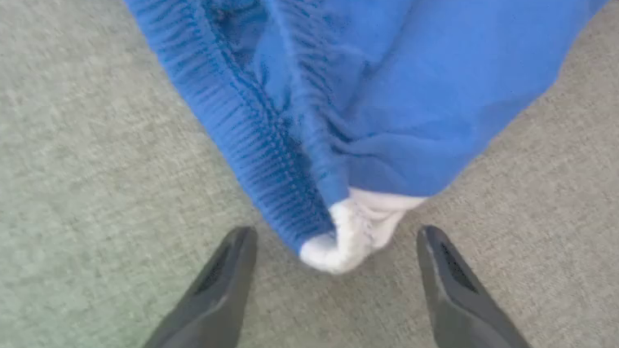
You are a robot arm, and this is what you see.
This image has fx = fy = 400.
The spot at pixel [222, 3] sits 112 mm from the camera.
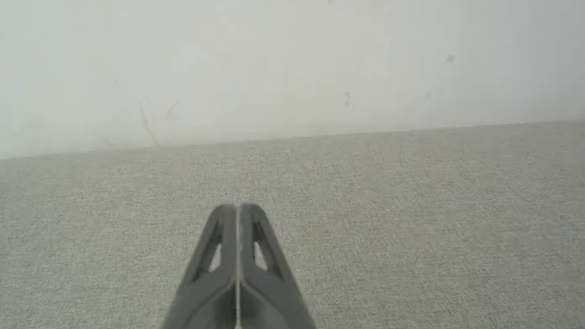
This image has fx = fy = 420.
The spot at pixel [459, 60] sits 544 mm from the camera.
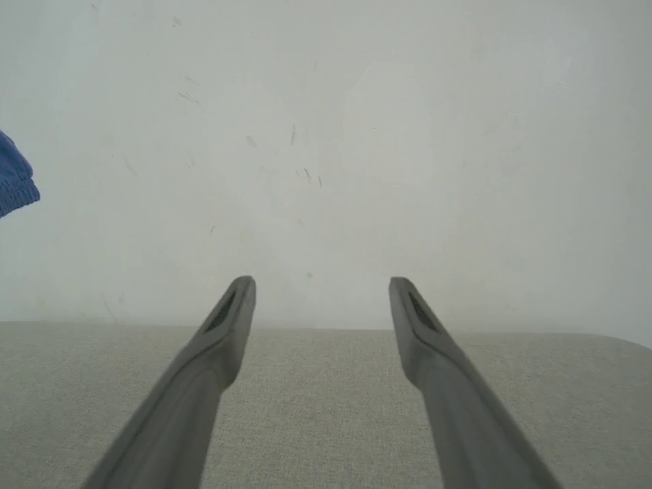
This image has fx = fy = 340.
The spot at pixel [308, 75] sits 459 mm from the camera.
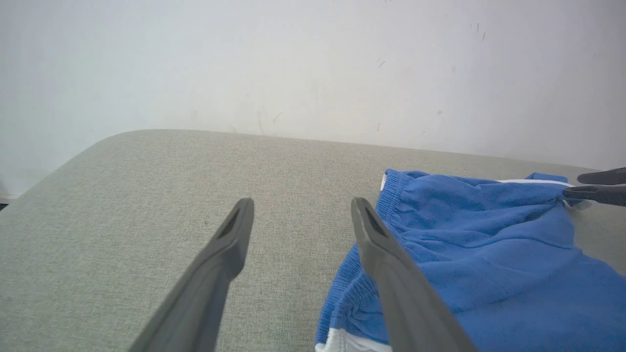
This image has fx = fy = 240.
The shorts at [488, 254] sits 190 mm from the camera.
